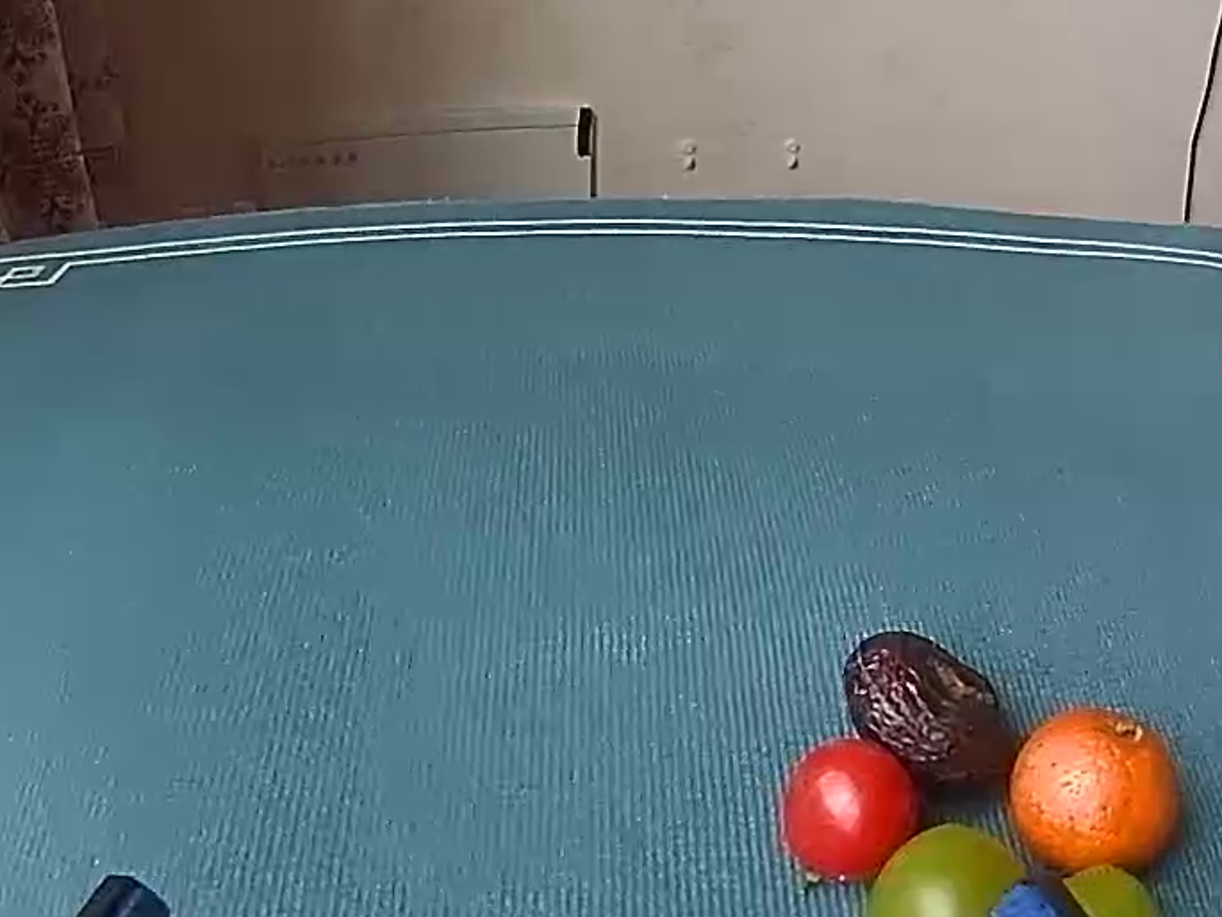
Query: Is the red tomato @ (846, 803) small enough across to fit a 1.8 cm opening? Yes or no?
Result: no
